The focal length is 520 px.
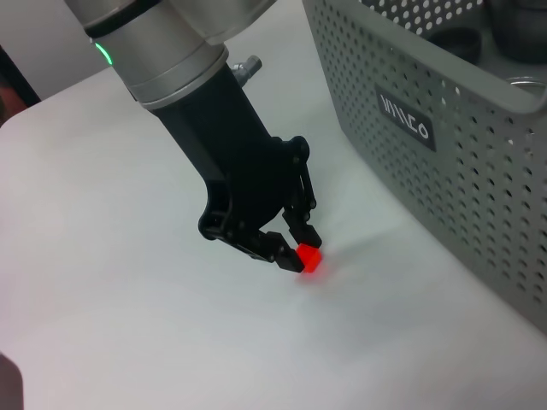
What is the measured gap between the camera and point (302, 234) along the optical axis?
1.138ft

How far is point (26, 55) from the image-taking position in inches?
31.48

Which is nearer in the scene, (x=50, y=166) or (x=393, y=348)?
(x=393, y=348)

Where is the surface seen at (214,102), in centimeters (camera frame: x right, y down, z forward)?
(-3.1, -5.2, 25.5)

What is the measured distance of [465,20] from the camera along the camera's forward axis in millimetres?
469

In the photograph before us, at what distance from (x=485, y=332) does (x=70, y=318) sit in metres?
0.307

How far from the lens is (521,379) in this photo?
0.912 feet

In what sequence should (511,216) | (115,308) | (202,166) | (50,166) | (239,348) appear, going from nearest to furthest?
(511,216) → (202,166) → (239,348) → (115,308) → (50,166)

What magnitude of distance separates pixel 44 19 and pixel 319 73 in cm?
47.8

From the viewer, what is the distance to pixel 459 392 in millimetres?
283

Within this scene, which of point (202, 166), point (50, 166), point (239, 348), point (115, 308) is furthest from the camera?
point (50, 166)

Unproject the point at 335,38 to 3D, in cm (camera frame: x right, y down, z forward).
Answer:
(3.6, -10.8, 33.1)

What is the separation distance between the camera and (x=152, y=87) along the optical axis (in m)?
0.242

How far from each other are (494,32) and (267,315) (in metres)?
0.310

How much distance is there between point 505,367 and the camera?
11.21 inches

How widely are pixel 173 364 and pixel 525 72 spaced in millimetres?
362

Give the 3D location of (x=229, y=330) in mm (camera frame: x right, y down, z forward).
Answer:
(-34, 84, 357)

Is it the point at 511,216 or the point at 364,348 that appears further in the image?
the point at 364,348

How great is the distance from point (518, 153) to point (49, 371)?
34.8 centimetres

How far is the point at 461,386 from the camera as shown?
0.285 m

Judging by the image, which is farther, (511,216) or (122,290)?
(122,290)

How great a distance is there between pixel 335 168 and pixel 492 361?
19.9 cm

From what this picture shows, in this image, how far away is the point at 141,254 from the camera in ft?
1.439
